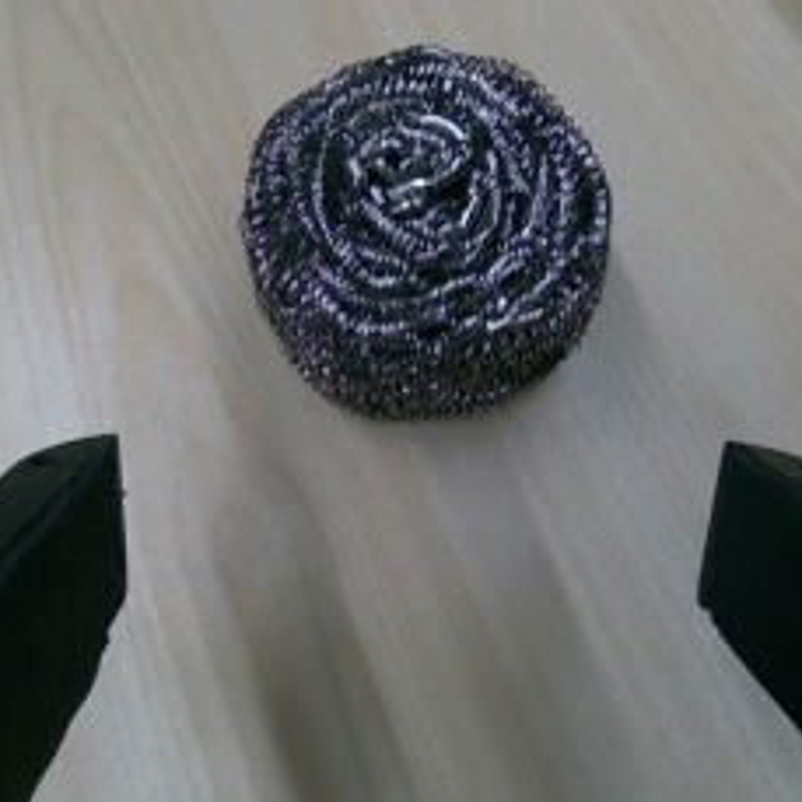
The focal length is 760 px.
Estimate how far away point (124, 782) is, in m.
0.128
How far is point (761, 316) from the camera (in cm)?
14.5
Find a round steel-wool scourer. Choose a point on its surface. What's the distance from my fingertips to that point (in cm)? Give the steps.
Where the fingertips would meet: pixel (398, 478), depth ≈ 11.2 cm
Round steel-wool scourer: pixel (429, 208), depth ≈ 11.2 cm
Forward = object depth − fingertip depth = 11.2 − 11.2 = 0.0 cm
Right of the fingertips ≈ 0.5 cm
Down from the fingertips ≈ -4.0 cm
Total distance = √(forward² + right² + down²) = √(0.0² + 0.5² + (-4.0)²) = 4.0 cm
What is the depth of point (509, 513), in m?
0.138
